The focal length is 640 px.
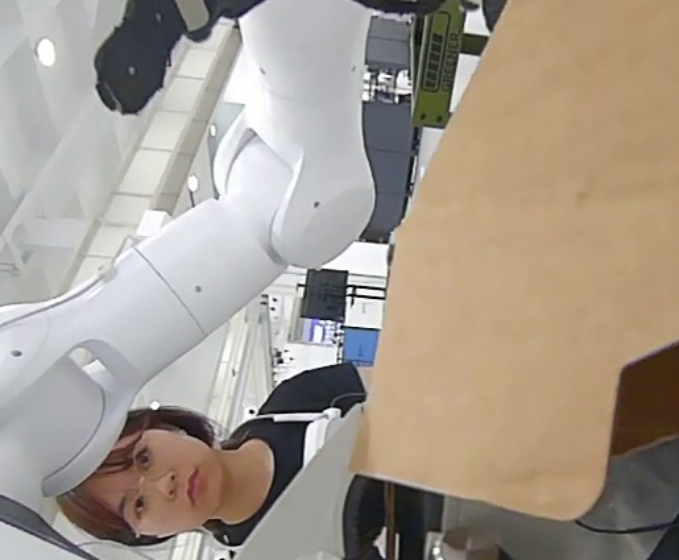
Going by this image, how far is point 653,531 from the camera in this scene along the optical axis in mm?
658

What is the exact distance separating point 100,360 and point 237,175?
172mm

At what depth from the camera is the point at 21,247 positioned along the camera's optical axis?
5055mm

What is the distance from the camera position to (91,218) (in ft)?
18.45

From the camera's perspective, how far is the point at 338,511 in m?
0.09

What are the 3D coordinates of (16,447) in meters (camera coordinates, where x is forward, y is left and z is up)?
(0.454, 0.227, -0.116)

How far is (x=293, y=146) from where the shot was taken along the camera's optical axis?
0.46 metres

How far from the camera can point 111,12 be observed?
0.18 m

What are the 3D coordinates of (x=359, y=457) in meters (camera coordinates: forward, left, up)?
(0.100, -0.003, -0.028)

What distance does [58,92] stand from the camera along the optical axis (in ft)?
17.28

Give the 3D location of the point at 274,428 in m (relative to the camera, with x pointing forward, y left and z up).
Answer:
(0.878, 0.092, -0.204)

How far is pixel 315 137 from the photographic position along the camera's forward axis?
0.45 meters

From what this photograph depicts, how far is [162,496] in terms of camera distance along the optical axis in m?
0.79
